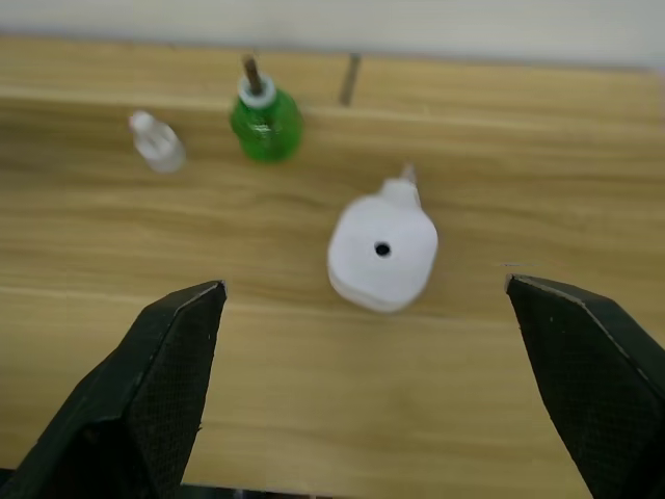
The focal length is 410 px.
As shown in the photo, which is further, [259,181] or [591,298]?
[259,181]

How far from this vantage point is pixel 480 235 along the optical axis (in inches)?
10.17

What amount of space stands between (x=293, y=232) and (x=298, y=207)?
0.017m

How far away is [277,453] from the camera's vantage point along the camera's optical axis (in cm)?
22.0

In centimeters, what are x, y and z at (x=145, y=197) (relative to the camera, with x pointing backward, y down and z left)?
(-26.2, -3.2, 12.2)

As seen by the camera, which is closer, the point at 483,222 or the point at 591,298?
the point at 591,298

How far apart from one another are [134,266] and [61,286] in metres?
0.045

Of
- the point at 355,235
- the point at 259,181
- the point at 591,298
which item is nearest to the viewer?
the point at 591,298

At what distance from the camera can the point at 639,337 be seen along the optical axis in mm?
67

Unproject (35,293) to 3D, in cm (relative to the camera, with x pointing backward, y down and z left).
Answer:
(-24.1, 2.9, 18.0)

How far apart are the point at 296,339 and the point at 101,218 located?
147 millimetres

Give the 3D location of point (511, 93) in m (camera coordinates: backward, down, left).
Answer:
(-0.292, -0.111, -0.130)

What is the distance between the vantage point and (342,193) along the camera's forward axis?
0.871 feet

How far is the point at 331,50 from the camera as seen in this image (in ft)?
1.006

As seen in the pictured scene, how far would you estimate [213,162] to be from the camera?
27.0cm

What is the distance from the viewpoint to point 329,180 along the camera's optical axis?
0.268m

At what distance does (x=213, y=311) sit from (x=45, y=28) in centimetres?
34.1

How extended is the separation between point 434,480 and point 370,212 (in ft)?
0.489

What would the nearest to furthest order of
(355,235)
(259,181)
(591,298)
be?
1. (591,298)
2. (355,235)
3. (259,181)

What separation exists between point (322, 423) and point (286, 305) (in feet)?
0.230

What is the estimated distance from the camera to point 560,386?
79mm

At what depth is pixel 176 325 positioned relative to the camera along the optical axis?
7.3cm

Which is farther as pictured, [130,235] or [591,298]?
[130,235]
